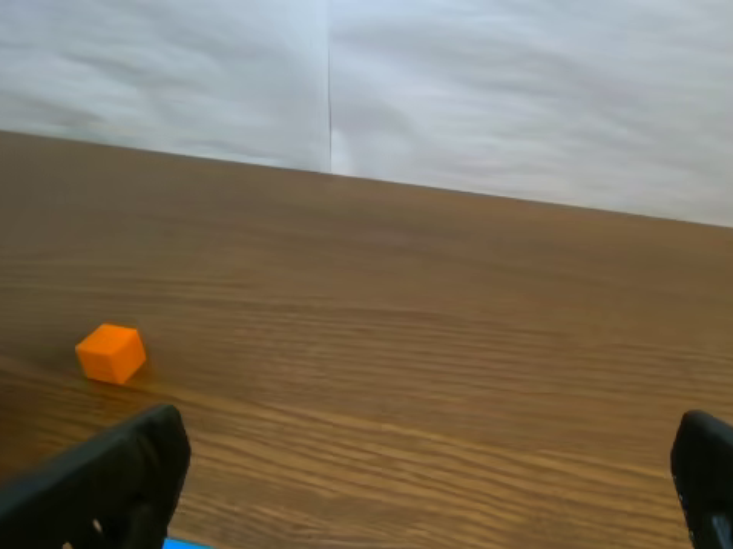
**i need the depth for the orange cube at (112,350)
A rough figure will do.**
0.32 m

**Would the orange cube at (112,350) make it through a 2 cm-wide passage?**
no

